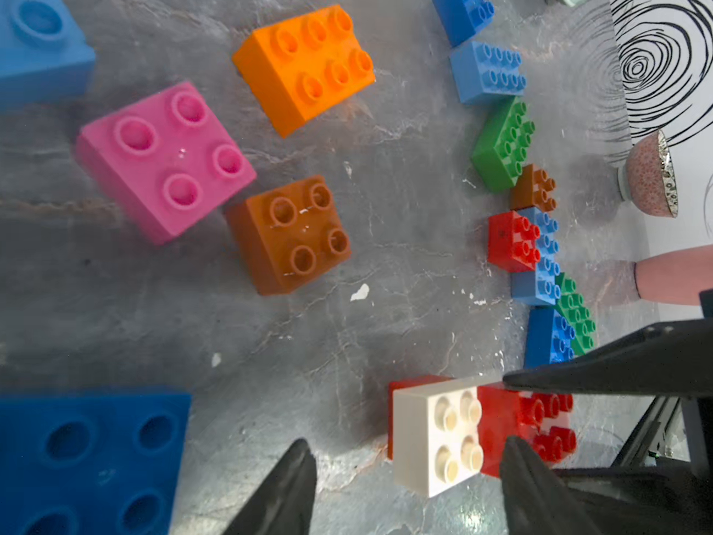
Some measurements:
Is the tool center point of the end effector to the right of the orange brick located at column 302, row 61? True or false?
true
Toward which side of the frame must the orange brick located at column 302, row 61 be moved to get to the pink brick located at column 159, row 152? Say left or right.
left
In the photo, which way is away from the orange brick located at column 302, row 61 for the gripper, vertically speaking?
down
Up or down: which image direction moves the gripper toward the pink brick located at column 159, row 152?
up
